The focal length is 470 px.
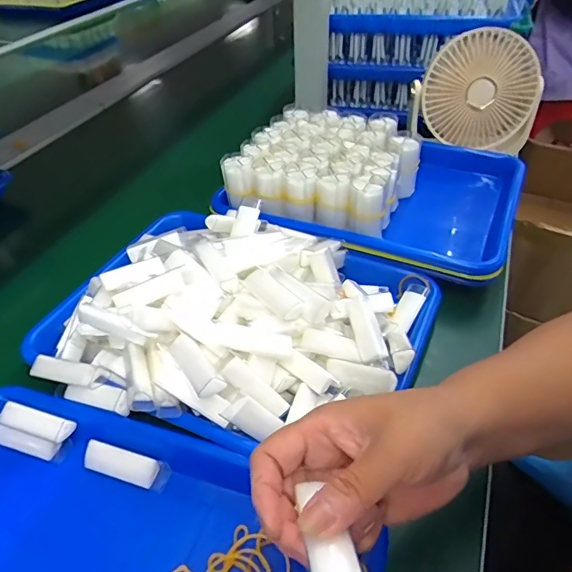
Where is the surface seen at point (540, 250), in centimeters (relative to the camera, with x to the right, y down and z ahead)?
(36.5, -5.0, 68.0)

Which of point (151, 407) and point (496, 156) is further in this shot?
point (496, 156)

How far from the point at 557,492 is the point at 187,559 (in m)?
0.284

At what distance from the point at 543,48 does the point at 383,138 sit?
1.187 m

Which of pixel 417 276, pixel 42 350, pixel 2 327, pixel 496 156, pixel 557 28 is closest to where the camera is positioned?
pixel 42 350

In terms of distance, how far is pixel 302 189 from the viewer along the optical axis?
0.506m

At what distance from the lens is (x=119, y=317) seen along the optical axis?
1.212ft

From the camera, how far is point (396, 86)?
755 mm

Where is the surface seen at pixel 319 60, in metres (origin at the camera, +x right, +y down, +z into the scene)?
(0.050, -0.330, 0.696)

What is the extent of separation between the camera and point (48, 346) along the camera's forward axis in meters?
0.427

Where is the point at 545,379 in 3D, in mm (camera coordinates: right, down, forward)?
(158, 57, 290)

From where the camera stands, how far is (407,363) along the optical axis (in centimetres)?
36.4

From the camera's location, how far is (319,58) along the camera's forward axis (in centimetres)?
69.1

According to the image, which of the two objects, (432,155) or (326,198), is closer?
(326,198)

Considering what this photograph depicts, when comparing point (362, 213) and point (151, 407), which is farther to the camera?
point (362, 213)

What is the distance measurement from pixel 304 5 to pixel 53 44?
3.834 feet

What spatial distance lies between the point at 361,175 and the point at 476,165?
0.740ft

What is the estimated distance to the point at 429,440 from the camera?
8.92 inches

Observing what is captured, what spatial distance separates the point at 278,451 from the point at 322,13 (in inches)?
24.14

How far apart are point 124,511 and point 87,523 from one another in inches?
1.08

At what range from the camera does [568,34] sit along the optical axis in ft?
4.679

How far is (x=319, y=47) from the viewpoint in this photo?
0.679m

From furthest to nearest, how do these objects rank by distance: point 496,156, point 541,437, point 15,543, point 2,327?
point 2,327
point 496,156
point 15,543
point 541,437
